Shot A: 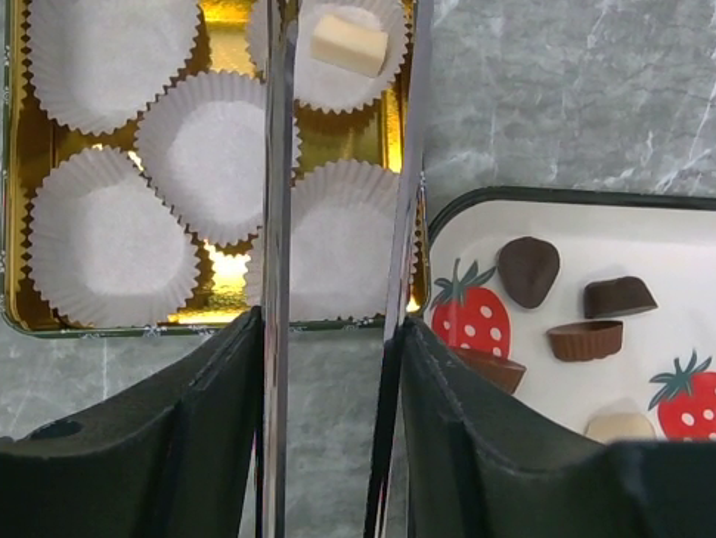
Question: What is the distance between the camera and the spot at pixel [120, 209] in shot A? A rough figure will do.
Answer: approx. 272 mm

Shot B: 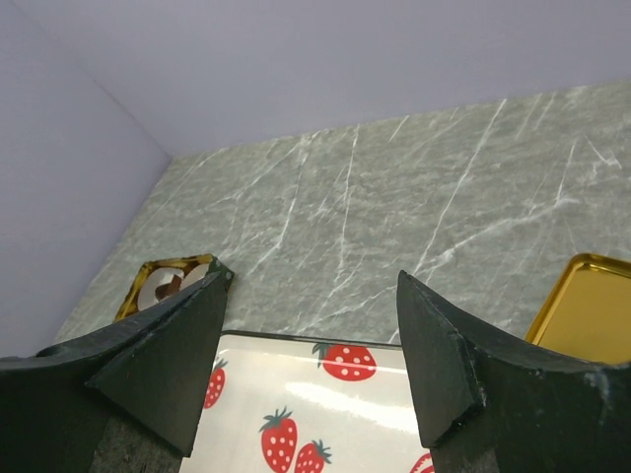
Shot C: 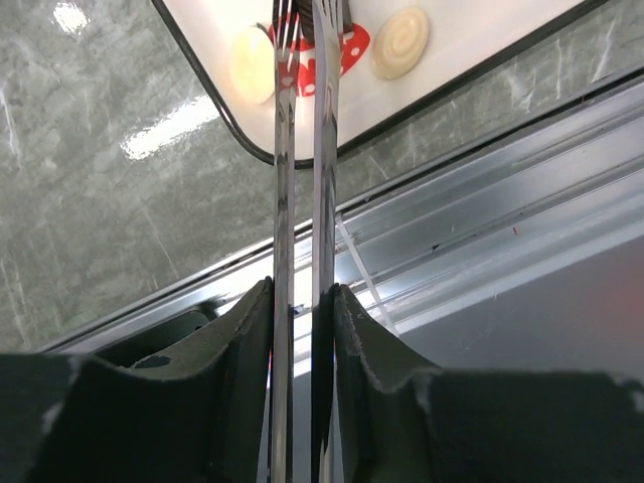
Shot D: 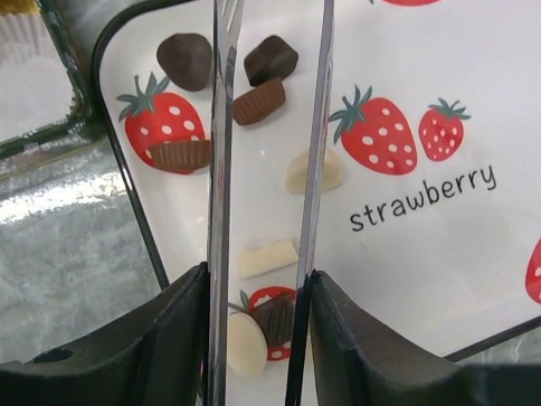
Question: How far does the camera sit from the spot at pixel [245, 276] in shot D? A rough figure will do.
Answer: approx. 258 mm

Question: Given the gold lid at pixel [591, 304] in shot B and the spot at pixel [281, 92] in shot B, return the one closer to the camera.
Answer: the gold lid at pixel [591, 304] in shot B

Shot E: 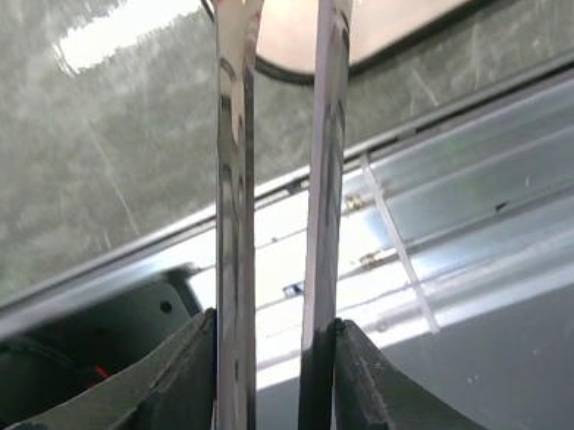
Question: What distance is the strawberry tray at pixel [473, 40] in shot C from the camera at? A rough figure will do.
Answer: approx. 218 mm

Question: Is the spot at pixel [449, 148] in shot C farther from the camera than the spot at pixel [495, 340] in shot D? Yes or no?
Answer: no

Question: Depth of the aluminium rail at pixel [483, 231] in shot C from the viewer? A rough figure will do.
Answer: approx. 250 mm

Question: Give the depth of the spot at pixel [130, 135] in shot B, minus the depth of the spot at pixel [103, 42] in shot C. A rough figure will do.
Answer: 684 mm

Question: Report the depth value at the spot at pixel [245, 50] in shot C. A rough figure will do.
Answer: approx. 219 mm

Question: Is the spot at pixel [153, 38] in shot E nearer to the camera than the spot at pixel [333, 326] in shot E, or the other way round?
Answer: the spot at pixel [333, 326] in shot E

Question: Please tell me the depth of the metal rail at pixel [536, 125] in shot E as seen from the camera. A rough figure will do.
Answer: approx. 247 mm

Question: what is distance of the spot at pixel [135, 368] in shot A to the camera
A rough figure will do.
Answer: approx. 276 mm

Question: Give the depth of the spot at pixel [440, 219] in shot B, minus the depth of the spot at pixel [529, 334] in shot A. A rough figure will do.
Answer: 197 mm

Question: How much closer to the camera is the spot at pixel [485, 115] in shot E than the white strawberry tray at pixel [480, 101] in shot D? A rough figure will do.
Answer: 49 mm

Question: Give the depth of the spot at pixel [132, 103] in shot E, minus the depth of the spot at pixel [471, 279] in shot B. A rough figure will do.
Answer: -157 mm

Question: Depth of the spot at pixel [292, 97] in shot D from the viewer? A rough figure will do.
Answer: approx. 281 mm

